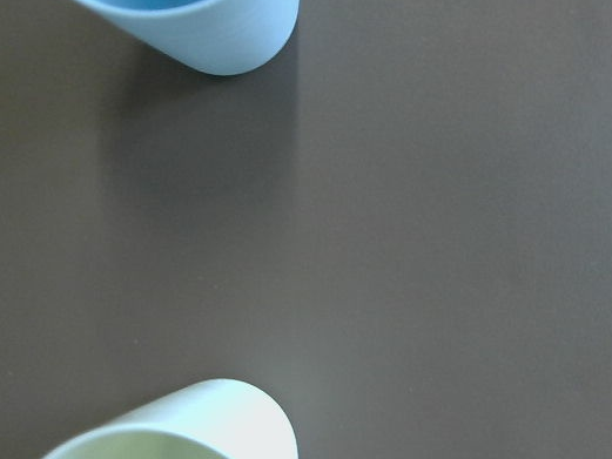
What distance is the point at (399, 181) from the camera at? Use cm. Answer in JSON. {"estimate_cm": 20.9}
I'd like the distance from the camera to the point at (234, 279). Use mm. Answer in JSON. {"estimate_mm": 214}
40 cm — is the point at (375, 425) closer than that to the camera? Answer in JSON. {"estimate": true}
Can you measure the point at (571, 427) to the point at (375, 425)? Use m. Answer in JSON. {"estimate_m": 0.074}
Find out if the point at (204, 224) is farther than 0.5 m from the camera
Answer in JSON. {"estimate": false}
